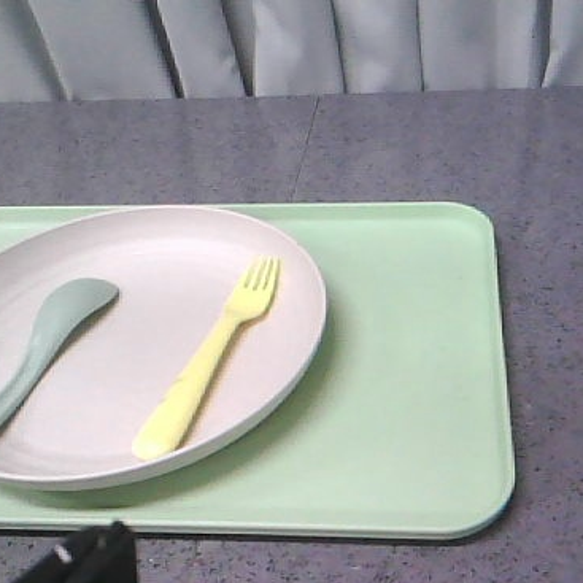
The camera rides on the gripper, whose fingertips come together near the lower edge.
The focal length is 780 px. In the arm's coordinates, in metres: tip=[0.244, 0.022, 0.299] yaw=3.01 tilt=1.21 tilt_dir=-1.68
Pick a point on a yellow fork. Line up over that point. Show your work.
Yellow fork: at (250, 301)
Where the gripper would land: below the image
Offset right in the image ≈ -0.082 m
Offset up in the image ≈ 0.308 m
Image right, in the arm's axes = (cos(yaw), sin(yaw)) = (cos(3.01), sin(3.01)) = (-0.991, 0.131)
Image up, in the arm's axes = (-sin(yaw), cos(yaw)) = (-0.131, -0.991)
Move = offset right × image right + offset up × image up = -0.082 × (-0.991, 0.131) + 0.308 × (-0.131, -0.991) = (0.041, -0.316) m
Goal = tip + move = (0.244, 0.022) + (0.041, -0.316) = (0.285, -0.294) m
Length of the move = √(0.041² + (-0.316)²) = 0.319 m
Lined up before moving (within 0.02 m)? 0.319 ≥ 0.02, so no
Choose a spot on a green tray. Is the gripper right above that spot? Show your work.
Green tray: at (389, 440)
Where the gripper would land: below the image
Offset right in the image ≈ -0.004 m
Offset up in the image ≈ 0.199 m
Image right, in the arm's axes = (cos(yaw), sin(yaw)) = (cos(3.01), sin(3.01)) = (-0.991, 0.131)
Image up, in the arm's axes = (-sin(yaw), cos(yaw)) = (-0.131, -0.991)
Move = offset right × image right + offset up × image up = -0.004 × (-0.991, 0.131) + 0.199 × (-0.131, -0.991) = (-0.022, -0.198) m
Goal = tip + move = (0.244, 0.022) + (-0.022, -0.198) = (0.222, -0.176) m
Length of the move = √((-0.022)² + (-0.198)²) = 0.199 m
Lined up (within 0.02 m)? 0.199 ≥ 0.02, so no
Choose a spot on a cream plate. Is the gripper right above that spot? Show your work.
Cream plate: at (175, 261)
Where the gripper would land: below the image
Offset right in the image ≈ -0.134 m
Offset up in the image ≈ 0.352 m
Image right, in the arm's axes = (cos(yaw), sin(yaw)) = (cos(3.01), sin(3.01)) = (-0.991, 0.131)
Image up, in the arm's axes = (-sin(yaw), cos(yaw)) = (-0.131, -0.991)
Move = offset right × image right + offset up × image up = -0.134 × (-0.991, 0.131) + 0.352 × (-0.131, -0.991) = (0.087, -0.366) m
Goal = tip + move = (0.244, 0.022) + (0.087, -0.366) = (0.331, -0.344) m
Length of the move = √(0.087² + (-0.366)²) = 0.376 m
Lined up (within 0.02 m)? 0.376 ≥ 0.02, so no
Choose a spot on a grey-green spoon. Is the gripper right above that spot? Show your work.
Grey-green spoon: at (72, 302)
Where the gripper would land: below the image
Offset right in the image ≈ -0.184 m
Offset up in the image ≈ 0.302 m
Image right, in the arm's axes = (cos(yaw), sin(yaw)) = (cos(3.01), sin(3.01)) = (-0.991, 0.131)
Image up, in the arm's axes = (-sin(yaw), cos(yaw)) = (-0.131, -0.991)
Move = offset right × image right + offset up × image up = -0.184 × (-0.991, 0.131) + 0.302 × (-0.131, -0.991) = (0.143, -0.323) m
Goal = tip + move = (0.244, 0.022) + (0.143, -0.323) = (0.387, -0.301) m
Length of the move = √(0.143² + (-0.323)²) = 0.353 m
Lined up (within 0.02 m)? 0.353 ≥ 0.02, so no
